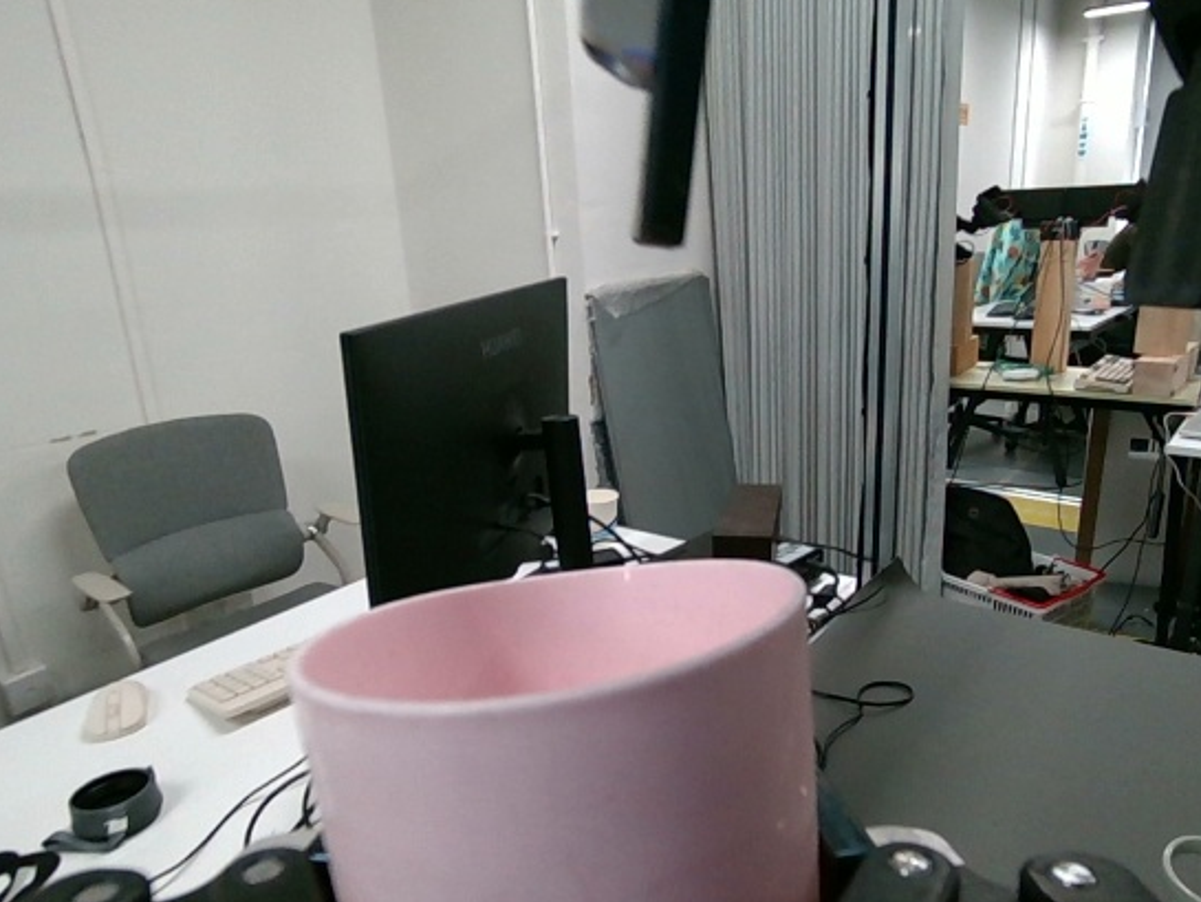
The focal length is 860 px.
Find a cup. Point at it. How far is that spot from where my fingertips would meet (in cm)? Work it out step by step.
Where the fingertips would meet: pixel (610, 810), depth ≈ 16.4 cm
Cup: pixel (569, 777), depth ≈ 9.1 cm
Forward = object depth - fingertip depth = 9.1 - 16.4 = -7.3 cm
Right of the fingertips ≈ 0.0 cm
Down from the fingertips ≈ -3.1 cm
Distance = √(forward² + right² + down²) = √((-7.3)² + 0.0² + (-3.1)²) = 7.9 cm
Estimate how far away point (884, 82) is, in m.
1.023
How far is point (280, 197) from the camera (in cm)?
228.6
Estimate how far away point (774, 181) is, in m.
2.411
